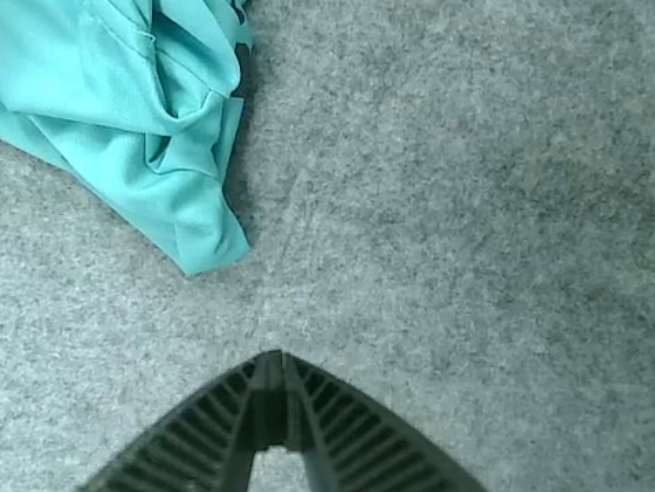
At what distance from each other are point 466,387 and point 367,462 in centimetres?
17.4

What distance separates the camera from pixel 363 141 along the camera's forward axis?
0.257 metres

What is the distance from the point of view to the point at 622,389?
259 millimetres

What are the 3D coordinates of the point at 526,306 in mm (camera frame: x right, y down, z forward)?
(83, 25, 258)

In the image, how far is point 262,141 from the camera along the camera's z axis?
0.844 feet

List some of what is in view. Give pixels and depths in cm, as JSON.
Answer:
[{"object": "teal shirt", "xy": [110, 87], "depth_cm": 21.9}]

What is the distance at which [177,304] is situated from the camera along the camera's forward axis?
26.1 cm

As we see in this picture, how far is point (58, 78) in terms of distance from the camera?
0.734 ft

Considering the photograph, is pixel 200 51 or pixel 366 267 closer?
pixel 200 51

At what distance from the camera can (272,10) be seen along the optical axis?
0.255 m

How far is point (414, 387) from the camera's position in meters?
0.260

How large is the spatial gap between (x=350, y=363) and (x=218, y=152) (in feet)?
0.336

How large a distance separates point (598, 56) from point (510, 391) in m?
0.141

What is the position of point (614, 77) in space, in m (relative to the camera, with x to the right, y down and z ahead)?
(0.116, -0.068, 0.254)

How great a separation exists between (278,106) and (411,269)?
0.087 metres

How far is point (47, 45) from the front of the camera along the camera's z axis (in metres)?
0.225
